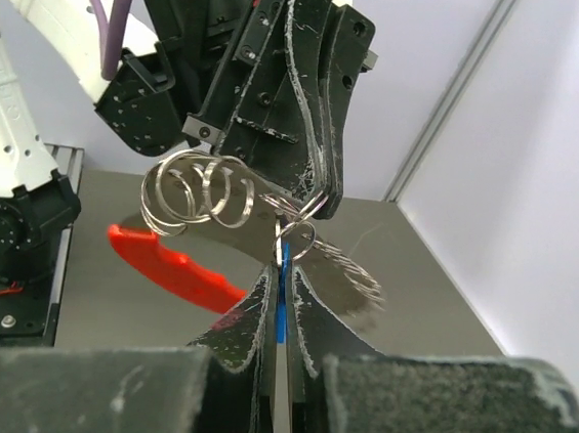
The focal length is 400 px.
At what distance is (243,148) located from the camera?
204 millimetres

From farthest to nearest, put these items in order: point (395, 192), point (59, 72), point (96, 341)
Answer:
point (395, 192), point (59, 72), point (96, 341)

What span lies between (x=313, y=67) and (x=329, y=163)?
0.06 metres

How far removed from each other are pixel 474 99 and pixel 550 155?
0.722 feet

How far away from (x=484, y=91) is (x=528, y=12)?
0.15 m

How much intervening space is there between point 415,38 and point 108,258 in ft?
2.25

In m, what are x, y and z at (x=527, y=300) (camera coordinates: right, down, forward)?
(0.426, 0.151, 0.707)

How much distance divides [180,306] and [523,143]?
666 mm

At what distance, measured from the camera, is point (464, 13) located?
780 mm

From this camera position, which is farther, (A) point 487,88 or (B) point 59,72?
(A) point 487,88

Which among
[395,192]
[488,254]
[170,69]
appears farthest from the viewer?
[395,192]

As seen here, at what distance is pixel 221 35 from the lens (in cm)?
26.4

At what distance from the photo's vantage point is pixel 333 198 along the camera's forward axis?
5.93 inches

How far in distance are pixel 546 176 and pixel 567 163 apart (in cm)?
3.9

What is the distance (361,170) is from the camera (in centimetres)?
96.9

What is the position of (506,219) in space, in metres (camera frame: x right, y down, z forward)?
(0.415, 0.006, 0.758)

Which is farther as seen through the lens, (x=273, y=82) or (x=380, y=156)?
(x=380, y=156)

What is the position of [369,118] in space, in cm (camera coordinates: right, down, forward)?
(17.5, -21.5, 87.9)

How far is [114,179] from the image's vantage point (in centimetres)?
72.1

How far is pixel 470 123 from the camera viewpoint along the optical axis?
850 millimetres

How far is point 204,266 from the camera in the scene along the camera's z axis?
2.071 ft

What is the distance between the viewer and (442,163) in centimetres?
91.6

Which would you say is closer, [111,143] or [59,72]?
[59,72]
